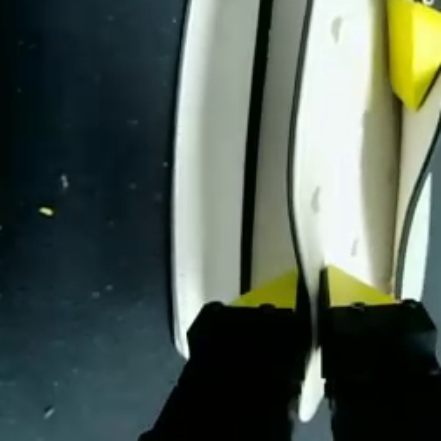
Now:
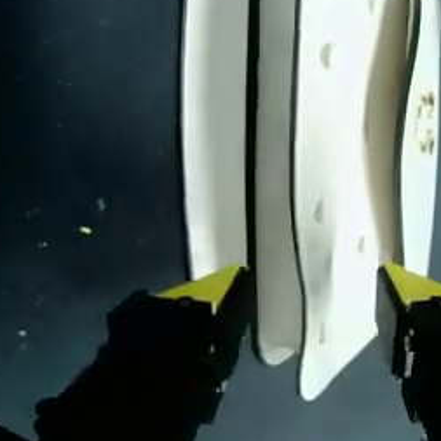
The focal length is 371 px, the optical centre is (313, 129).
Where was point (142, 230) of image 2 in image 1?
[111, 212]
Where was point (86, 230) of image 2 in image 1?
[47, 211]
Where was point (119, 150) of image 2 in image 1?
[84, 119]
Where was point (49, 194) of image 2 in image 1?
[5, 168]
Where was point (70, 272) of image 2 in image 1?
[31, 259]
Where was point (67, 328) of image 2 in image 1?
[31, 323]
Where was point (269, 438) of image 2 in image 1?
hidden
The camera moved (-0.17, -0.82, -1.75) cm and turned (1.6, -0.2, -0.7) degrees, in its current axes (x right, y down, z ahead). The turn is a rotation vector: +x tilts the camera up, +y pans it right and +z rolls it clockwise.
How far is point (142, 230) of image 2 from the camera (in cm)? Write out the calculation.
In image 1: (111, 212)
Lens distortion: too large to triangulate
Depth by eye ≈ 11.7 cm
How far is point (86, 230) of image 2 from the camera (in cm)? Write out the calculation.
In image 1: (47, 211)
Lens distortion: too large to triangulate
Depth by eye ≈ 10.0 cm
